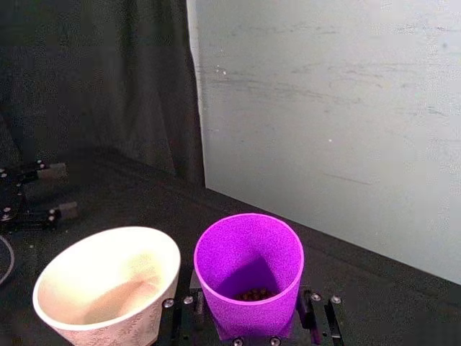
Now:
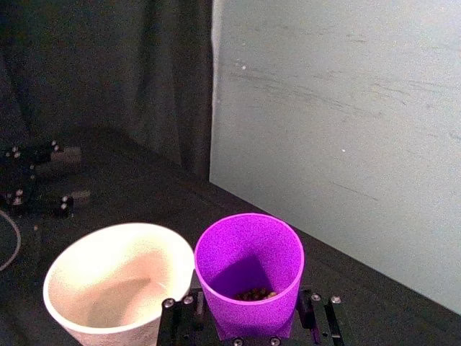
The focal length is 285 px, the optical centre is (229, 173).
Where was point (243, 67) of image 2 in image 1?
[224, 72]
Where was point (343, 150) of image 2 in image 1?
[330, 140]
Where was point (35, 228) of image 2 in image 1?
[31, 246]
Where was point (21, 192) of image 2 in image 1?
[8, 208]
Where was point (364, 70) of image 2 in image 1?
[338, 59]
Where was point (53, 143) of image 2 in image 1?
[39, 161]
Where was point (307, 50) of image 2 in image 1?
[281, 48]
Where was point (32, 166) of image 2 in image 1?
[18, 184]
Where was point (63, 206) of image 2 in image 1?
[51, 218]
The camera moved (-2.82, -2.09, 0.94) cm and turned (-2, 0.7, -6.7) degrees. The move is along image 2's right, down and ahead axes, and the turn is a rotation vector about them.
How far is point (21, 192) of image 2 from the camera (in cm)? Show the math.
Same point in image 1: (8, 208)
Lens distortion: small
With the camera's turn undone = (8, 208) rotated by (2, -0.7, 6.7) degrees = (1, 172)
Parallax in x = 1 − 21 = -20 px
Pixels from centre = 1 − 229 = -228 px
Depth = (focal length × move right − pixels from centre × move ahead) / parallax = (285 × (-2.82) − (-228) × 0.94) / (-20) = (-803.7 − (-214.32)) / (-20) = -589.38 / (-20) = 29.5 cm
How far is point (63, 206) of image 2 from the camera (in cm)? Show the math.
Same point in image 1: (51, 218)
Lens distortion: small
With the camera's turn undone = (51, 218) rotated by (2, -0.7, 6.7) degrees = (43, 187)
Parallax in x = 43 − 63 = -20 px
Pixels from centre = 43 − 229 = -186 px
Depth = (focal length × move right − pixels from centre × move ahead) / parallax = (285 × (-2.82) − (-186) × 0.94) / (-20) = (-803.7 − (-174.84)) / (-20) = -628.86 / (-20) = 31.4 cm
